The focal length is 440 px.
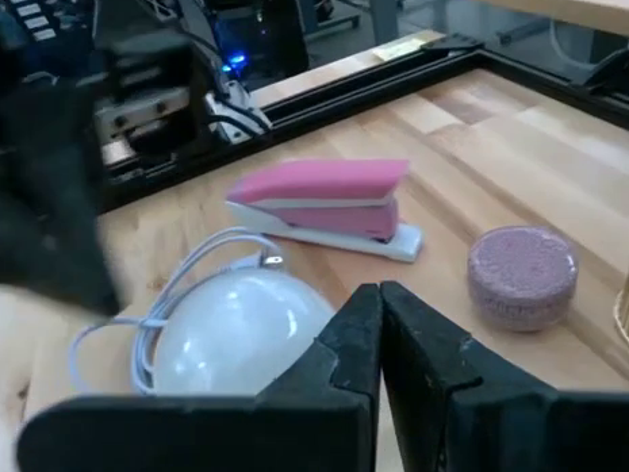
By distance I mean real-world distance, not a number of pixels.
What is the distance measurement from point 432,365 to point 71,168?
0.423ft

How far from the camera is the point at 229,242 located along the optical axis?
364 millimetres

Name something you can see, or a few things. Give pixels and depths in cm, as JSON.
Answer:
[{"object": "bulb", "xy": [233, 334], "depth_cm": 11.9}]

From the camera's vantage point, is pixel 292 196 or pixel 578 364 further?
pixel 292 196

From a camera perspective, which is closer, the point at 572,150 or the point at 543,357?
the point at 543,357

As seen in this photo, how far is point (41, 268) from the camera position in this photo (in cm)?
13.2

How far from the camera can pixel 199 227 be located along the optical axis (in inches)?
15.94

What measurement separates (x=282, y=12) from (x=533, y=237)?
2428 millimetres

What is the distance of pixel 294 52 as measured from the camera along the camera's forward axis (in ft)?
7.99

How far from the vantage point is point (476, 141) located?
1.330ft

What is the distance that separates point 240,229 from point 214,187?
0.10 m

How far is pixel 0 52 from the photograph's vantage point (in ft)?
0.54

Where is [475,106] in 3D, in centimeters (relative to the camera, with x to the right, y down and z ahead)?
(17.0, -13.7, 45.5)

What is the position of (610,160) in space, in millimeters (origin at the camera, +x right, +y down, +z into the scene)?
(241, -62, 343)

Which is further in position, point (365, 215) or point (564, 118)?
point (564, 118)

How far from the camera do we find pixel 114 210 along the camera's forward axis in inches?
18.23

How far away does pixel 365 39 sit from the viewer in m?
2.44

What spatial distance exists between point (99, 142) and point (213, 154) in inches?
12.22
